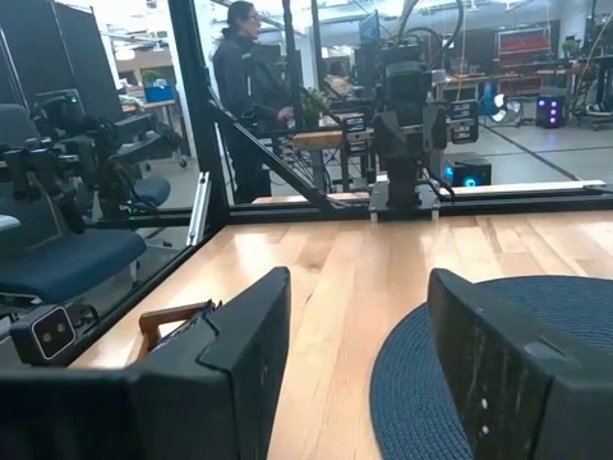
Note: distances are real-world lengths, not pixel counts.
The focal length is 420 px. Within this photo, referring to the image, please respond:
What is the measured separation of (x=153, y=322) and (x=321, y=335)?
16.4 cm

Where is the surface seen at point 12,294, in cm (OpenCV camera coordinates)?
(-103.5, 22.7, 148.9)

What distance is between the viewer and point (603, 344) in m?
0.362

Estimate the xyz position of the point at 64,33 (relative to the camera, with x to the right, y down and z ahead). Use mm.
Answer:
(-1661, -1348, 2894)

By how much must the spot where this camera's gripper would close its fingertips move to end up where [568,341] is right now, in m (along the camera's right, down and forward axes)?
(0.030, 0.000, -0.041)

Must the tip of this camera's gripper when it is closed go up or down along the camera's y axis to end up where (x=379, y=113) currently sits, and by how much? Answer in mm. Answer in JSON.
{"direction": "up", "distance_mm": 182}

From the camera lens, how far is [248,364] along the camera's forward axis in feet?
0.232

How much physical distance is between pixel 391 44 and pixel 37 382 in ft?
2.129

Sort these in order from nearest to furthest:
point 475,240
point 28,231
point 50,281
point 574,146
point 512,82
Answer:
point 475,240 → point 50,281 → point 28,231 → point 574,146 → point 512,82

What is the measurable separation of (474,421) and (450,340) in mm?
17

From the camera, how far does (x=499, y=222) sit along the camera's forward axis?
0.675 m

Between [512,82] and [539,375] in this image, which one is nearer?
[539,375]

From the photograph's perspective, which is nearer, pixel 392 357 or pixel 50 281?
pixel 392 357

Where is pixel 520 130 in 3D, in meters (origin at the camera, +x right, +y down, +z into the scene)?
(2.556, -1.181, 4.841)

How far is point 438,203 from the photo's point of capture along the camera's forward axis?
0.729m

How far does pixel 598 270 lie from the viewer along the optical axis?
48.7cm

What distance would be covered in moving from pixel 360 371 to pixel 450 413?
0.284ft

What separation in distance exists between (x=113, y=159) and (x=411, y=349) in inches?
28.24

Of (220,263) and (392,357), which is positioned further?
(220,263)

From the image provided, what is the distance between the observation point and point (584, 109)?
456.9 cm

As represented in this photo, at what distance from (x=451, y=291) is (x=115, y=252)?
1.772 m

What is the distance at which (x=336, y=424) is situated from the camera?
317 mm

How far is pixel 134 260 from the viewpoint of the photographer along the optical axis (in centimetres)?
177.2

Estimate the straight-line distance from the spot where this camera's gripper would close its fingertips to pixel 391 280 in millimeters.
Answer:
437

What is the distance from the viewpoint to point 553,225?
641 mm

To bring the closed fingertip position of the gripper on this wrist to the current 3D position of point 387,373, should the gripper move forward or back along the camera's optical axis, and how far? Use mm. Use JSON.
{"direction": "forward", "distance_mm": 254}

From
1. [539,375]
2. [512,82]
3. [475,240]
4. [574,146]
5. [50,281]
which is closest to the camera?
[539,375]
